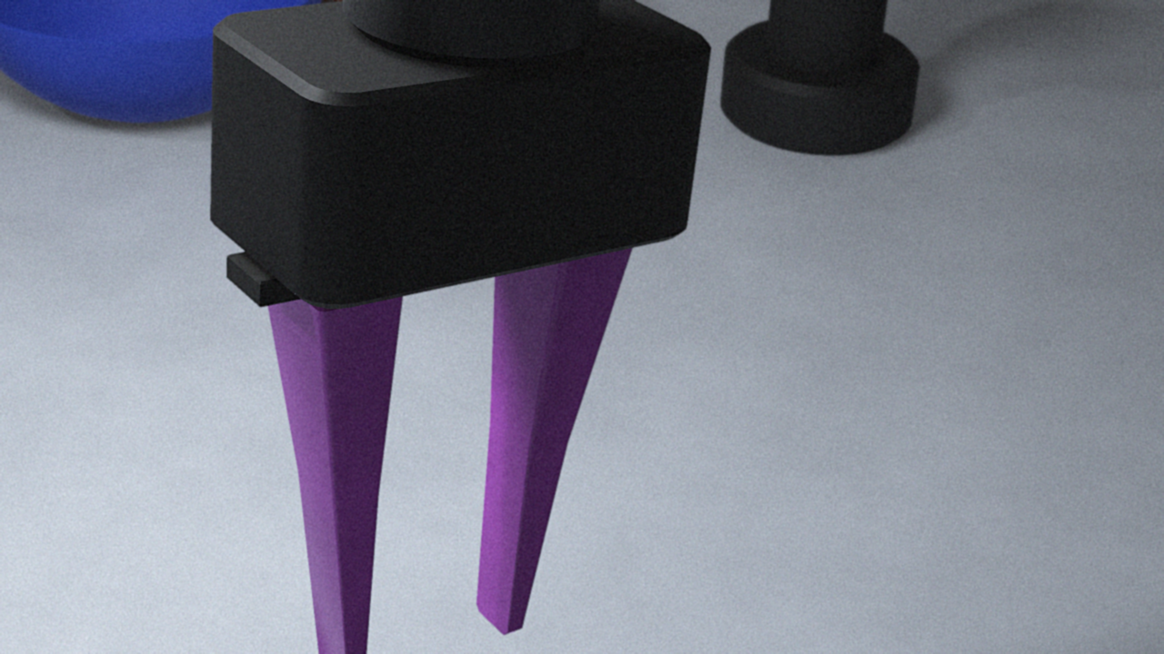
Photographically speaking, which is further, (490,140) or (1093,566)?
(1093,566)

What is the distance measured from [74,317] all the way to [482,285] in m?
0.164

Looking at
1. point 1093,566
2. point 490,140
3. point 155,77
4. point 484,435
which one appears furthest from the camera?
point 155,77

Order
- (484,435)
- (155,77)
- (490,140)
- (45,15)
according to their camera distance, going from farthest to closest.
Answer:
(45,15) > (155,77) > (484,435) > (490,140)

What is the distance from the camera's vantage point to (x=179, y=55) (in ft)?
2.814

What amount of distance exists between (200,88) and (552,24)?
20.52 inches

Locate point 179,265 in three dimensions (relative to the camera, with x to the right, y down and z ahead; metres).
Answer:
(-0.167, -0.025, 0.807)

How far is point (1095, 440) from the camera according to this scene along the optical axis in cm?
72.7

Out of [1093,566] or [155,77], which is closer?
[1093,566]

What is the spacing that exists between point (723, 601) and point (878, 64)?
1.236 ft

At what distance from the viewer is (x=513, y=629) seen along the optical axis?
0.488 metres

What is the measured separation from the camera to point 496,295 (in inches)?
18.14

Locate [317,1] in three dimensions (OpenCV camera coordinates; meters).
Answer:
(-0.124, -0.153, 0.914)

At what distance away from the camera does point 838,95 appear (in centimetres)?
90.4

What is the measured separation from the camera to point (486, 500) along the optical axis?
1.584 ft

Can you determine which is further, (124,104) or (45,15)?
(45,15)

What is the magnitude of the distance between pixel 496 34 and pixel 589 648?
281 millimetres

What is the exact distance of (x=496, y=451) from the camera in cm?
47.5

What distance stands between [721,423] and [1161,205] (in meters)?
0.287

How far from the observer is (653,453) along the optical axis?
0.707 m

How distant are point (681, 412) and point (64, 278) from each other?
26.1 cm

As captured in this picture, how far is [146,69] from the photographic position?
85.8 centimetres

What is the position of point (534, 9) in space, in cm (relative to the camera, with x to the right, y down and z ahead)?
(-0.9, -6.3, 38.4)
